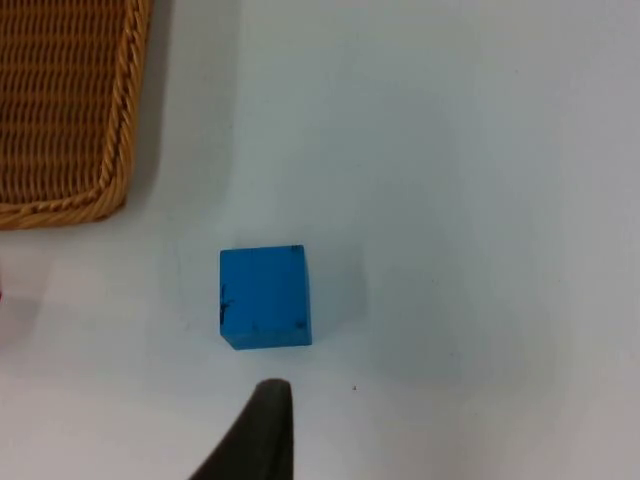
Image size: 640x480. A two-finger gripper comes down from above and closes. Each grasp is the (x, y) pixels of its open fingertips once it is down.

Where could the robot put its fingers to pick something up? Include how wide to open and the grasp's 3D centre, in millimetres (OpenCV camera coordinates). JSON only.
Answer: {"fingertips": [[211, 307], [327, 298]], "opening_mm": 71, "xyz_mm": [-30, 28, 372]}

